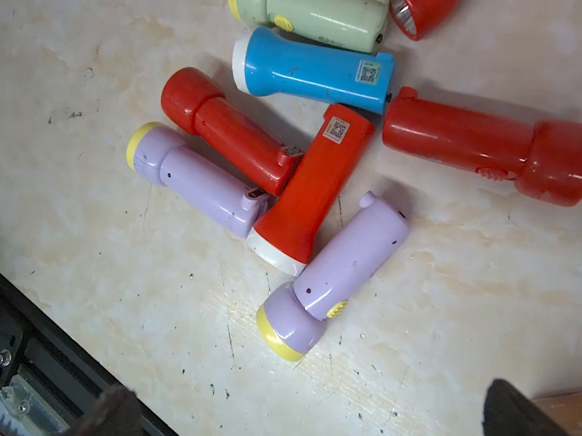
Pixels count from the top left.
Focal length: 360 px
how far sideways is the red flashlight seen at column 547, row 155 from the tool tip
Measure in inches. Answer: 5.2 inches right.
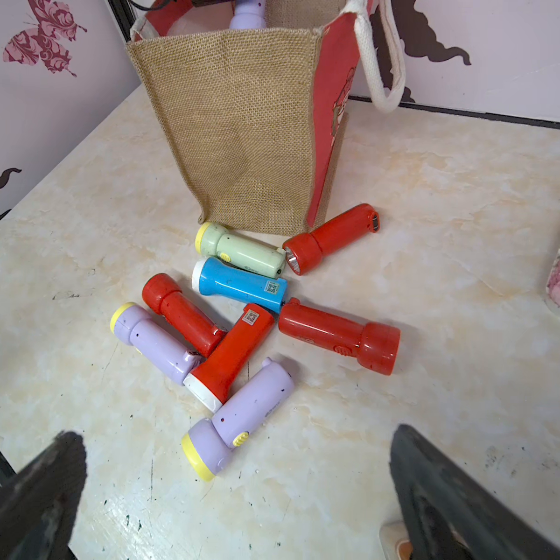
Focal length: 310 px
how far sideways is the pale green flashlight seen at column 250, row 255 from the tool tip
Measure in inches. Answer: 0.5 inches right.
